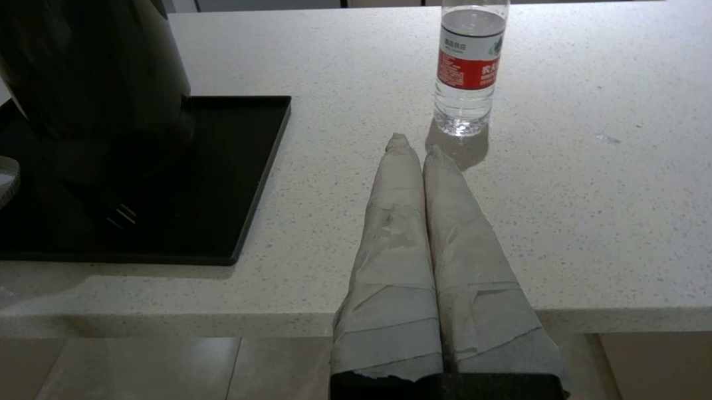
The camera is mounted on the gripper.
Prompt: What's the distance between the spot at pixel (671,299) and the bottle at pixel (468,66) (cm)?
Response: The distance is about 26.1 cm.

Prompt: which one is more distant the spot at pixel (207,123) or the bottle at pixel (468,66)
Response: That's the spot at pixel (207,123).

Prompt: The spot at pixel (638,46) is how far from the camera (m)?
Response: I'd say 0.570 m.

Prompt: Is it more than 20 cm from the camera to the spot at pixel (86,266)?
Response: yes

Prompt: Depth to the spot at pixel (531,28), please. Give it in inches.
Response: 24.9 in or so.

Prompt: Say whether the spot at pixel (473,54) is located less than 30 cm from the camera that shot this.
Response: no

